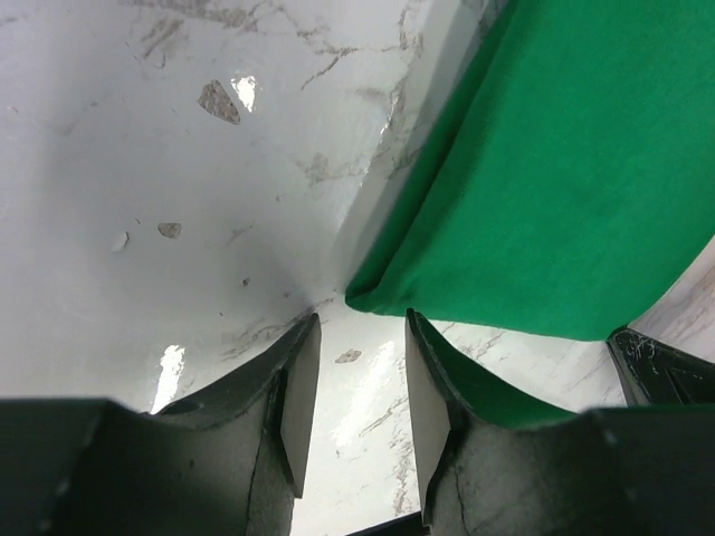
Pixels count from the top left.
Q1. How far off are the gripper fingertips from the green cloth at (554, 207)? Reply in plain English.
A1. From the end effector fingertips to the green cloth at (554, 207) it is 0.089 m.

